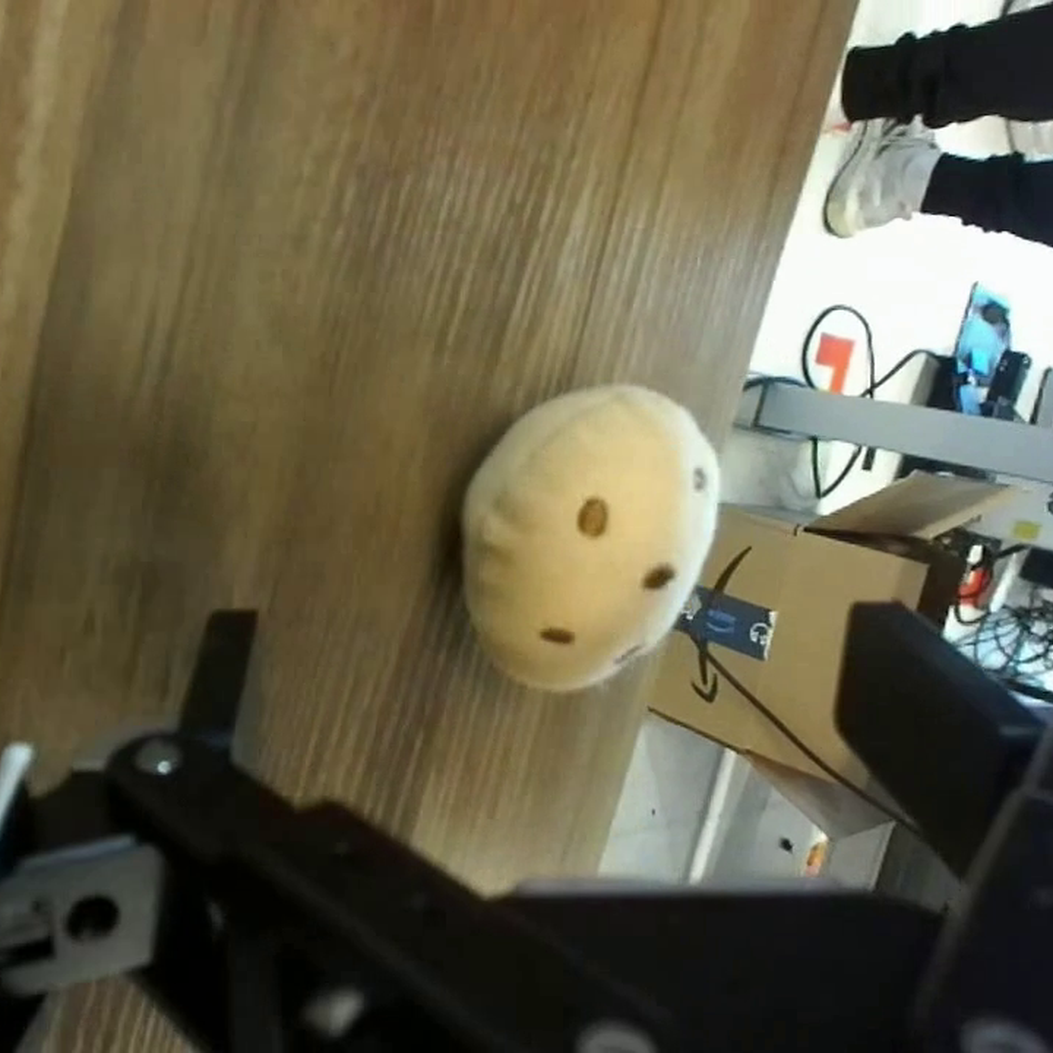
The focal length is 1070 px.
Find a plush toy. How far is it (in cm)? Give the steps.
Position in the image: (593, 492)
Opposite edges: (590, 389), (590, 685)
Size in pixels = 685 - 389 = 296 px
True size: about 5.0 cm
Distance = focal length * true size / size in pixels = 1070 * 5.0 / 296 = 18.1 cm
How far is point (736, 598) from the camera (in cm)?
149.8
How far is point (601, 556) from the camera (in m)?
0.168
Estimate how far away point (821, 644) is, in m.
1.397
